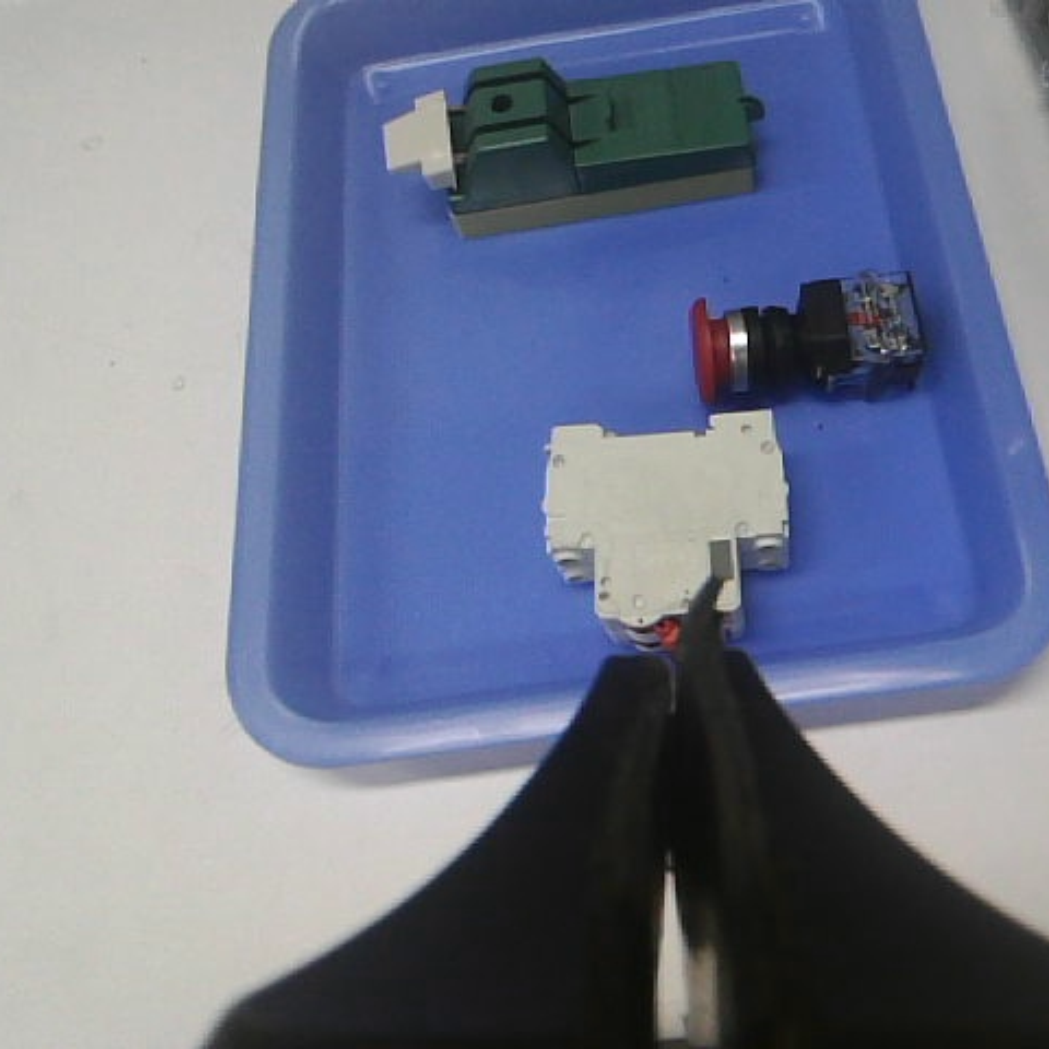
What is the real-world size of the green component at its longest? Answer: 12 centimeters
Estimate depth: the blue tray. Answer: 37 centimeters
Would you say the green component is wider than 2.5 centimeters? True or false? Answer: True
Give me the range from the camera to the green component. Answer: 40 centimeters
